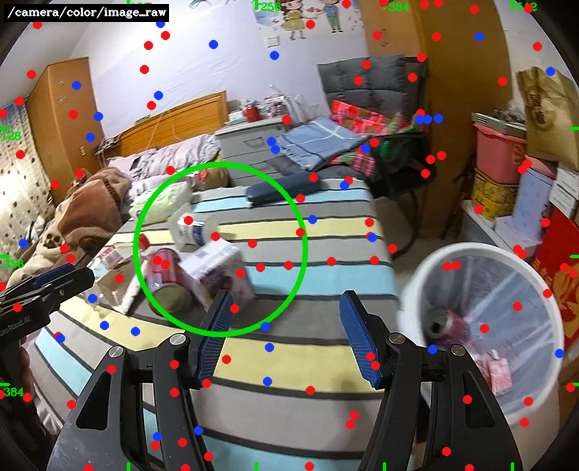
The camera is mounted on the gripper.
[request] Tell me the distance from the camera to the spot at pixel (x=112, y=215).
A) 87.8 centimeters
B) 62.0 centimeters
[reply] B
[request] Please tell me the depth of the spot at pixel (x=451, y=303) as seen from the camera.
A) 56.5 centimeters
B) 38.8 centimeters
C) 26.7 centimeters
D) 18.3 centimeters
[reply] C
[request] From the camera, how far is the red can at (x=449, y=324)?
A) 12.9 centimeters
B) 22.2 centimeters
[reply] B
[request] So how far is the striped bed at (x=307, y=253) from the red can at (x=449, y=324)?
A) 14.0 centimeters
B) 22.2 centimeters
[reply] B
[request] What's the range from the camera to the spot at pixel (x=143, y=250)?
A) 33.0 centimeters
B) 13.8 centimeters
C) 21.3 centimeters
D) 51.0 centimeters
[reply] A
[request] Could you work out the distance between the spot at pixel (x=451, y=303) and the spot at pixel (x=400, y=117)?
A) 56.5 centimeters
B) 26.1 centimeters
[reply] A
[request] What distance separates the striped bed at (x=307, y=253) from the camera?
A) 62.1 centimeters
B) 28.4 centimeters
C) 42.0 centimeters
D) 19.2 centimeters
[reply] B
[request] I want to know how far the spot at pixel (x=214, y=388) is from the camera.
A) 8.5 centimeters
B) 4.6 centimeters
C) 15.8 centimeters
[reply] C
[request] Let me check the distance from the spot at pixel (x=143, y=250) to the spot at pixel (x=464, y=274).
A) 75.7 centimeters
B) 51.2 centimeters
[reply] B
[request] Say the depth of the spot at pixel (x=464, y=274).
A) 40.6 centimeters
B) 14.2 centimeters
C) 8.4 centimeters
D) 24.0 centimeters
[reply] D
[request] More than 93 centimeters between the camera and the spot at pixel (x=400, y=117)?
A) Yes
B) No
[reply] B
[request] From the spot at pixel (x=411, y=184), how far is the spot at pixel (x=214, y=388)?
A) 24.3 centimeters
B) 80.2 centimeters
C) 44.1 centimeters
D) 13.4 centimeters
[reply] B
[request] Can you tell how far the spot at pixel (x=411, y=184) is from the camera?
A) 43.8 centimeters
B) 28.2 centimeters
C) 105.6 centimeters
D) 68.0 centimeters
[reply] D
